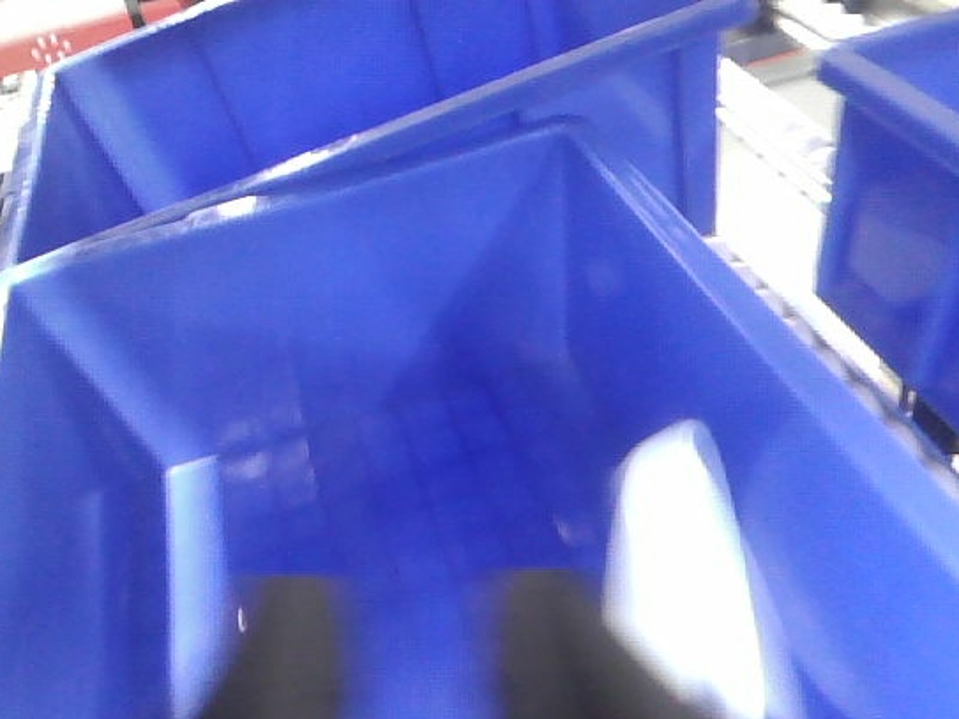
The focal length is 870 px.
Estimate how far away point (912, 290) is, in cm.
49.9
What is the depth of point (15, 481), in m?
0.407
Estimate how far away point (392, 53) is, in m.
0.815
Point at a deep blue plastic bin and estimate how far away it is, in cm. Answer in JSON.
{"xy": [159, 119], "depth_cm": 80.5}
